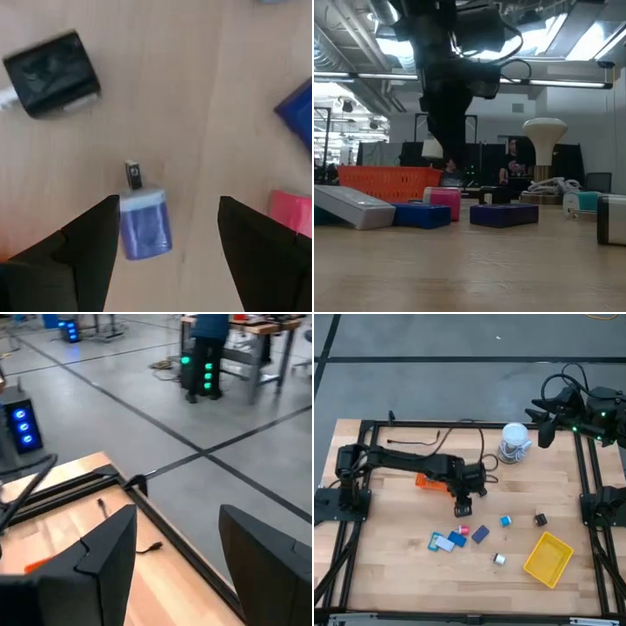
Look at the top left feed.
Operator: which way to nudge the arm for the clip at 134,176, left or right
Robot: left
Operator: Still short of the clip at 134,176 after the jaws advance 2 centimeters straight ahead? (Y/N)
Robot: Y
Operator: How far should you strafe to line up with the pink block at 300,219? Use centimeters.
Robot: right 8.1
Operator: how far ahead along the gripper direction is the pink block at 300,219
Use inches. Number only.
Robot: 1.7
